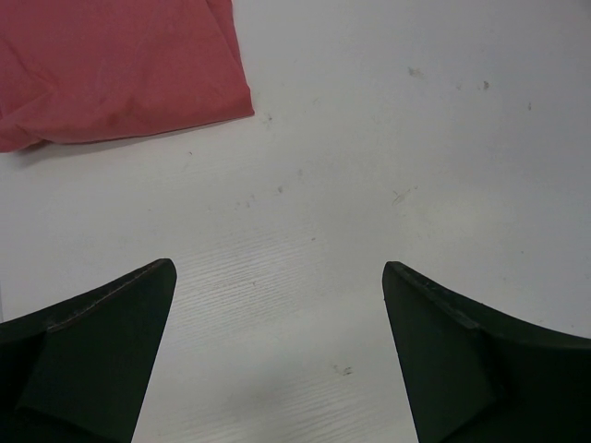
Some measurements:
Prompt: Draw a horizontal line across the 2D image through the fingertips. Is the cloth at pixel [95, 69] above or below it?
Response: Above.

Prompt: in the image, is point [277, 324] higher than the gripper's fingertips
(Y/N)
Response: N.

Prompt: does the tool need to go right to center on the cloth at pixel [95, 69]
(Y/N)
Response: N.

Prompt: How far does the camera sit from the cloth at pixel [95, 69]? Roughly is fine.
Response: 36 centimeters.

